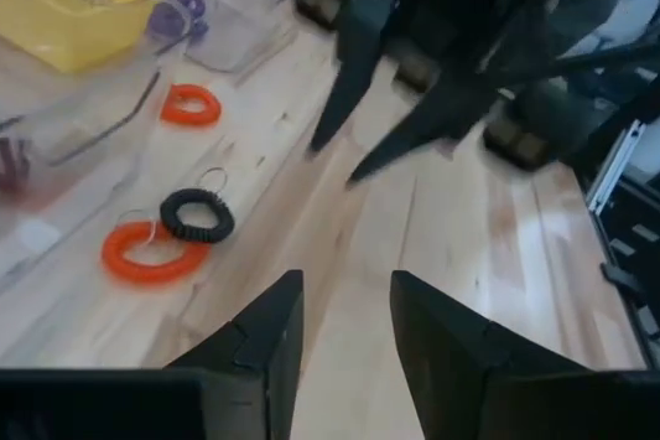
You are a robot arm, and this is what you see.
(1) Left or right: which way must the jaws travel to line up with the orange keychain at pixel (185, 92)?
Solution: Left.
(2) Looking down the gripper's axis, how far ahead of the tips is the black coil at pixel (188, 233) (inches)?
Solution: Around 4.7 in.
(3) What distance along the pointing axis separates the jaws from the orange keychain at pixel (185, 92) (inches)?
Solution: Around 10.0 in.
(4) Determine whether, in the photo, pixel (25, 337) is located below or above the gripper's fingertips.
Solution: Below.
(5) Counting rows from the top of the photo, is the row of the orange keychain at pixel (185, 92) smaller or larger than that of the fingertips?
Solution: Smaller.
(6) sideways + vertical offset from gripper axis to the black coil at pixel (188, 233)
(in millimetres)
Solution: 83 mm to the left; 31 mm down.
